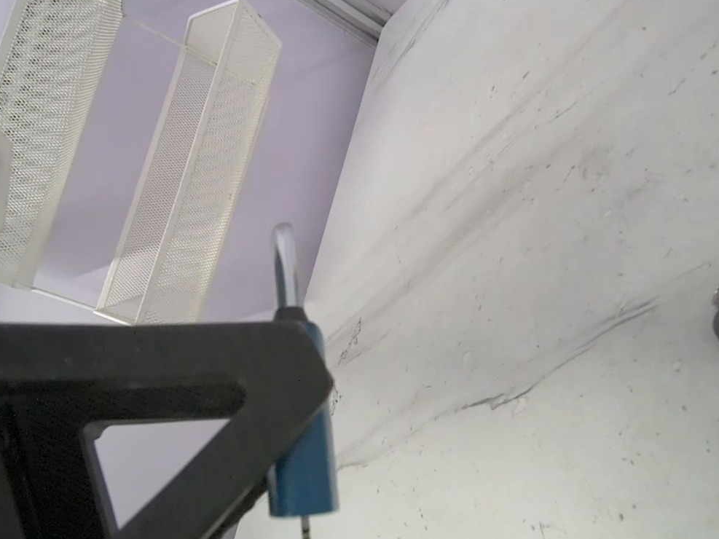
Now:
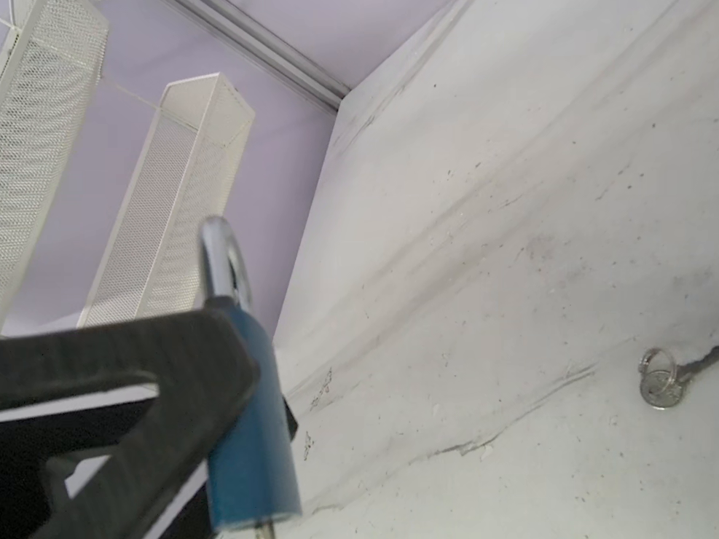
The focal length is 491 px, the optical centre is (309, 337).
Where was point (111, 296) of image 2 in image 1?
[140, 247]
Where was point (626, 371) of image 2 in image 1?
[696, 305]
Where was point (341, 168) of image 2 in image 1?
[379, 102]
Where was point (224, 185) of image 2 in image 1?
[249, 123]
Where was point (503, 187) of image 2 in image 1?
[553, 97]
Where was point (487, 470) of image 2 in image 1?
[519, 426]
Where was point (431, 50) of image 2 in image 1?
out of view
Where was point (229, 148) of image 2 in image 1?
[253, 82]
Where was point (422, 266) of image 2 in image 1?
[459, 199]
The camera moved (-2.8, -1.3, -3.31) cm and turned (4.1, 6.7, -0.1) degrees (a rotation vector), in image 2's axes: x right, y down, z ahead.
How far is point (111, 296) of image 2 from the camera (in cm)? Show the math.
Same point in image 1: (140, 247)
Lens distortion: small
Corrected for the turn = (140, 247) rotated by (-4.1, -6.7, 0.1) degrees = (75, 279)
Shift in x = 75 − 111 = -36 px
Pixels from centre = 75 − 309 = -234 px
Depth = (focal length × move right − pixels from centre × move ahead) / shift = (491 × (-2.8) − (-234) × (-3.31)) / (-36) = (-1374.8 − 774.54) / (-36) = -2149.34 / (-36) = 59.7 cm
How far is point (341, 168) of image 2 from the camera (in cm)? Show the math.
Same point in image 1: (379, 102)
Lens distortion: small, but non-square pixels can throw off triangulation
Depth by eye ≈ 64.4 cm
